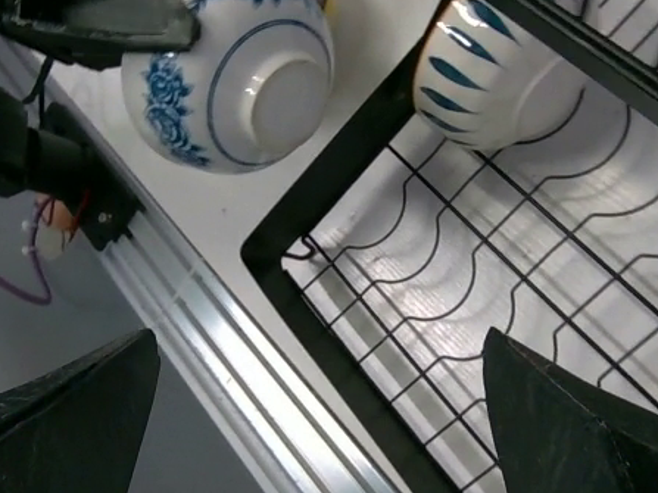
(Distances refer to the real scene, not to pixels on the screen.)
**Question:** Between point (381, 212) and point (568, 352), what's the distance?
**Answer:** 156mm.

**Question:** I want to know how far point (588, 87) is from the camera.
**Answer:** 352mm.

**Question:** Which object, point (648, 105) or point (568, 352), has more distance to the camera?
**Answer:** Point (568, 352).

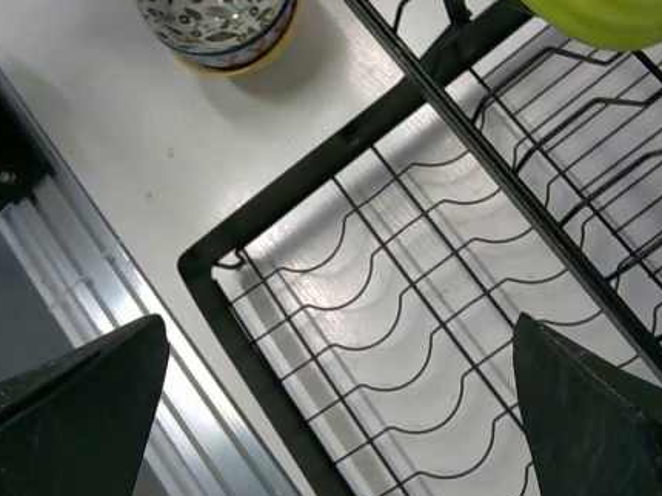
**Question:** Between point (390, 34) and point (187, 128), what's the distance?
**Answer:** 351mm.

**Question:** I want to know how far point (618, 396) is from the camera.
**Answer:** 90mm.

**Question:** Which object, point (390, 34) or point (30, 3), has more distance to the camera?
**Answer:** Point (30, 3).

